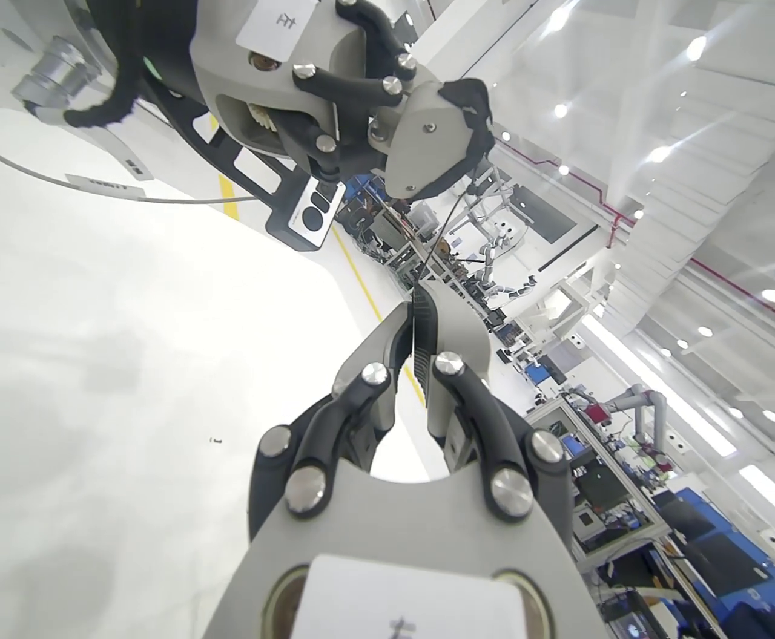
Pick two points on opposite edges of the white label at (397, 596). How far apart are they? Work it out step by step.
Physical size ~ 4.0 cm
Edge pixels: (302, 596), (521, 596)
Size in the image = 521 - 302 = 219 px
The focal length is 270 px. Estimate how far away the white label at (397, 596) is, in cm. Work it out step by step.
Distance = focal length * physical size / size in the image = 270 * 4.0 / 219 = 4.9 cm
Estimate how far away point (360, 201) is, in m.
4.46
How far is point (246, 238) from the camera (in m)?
0.57
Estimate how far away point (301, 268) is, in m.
0.67
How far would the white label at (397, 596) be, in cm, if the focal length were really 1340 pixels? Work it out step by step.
Distance = focal length * physical size / size in the image = 1340 * 4.0 / 219 = 24.5 cm
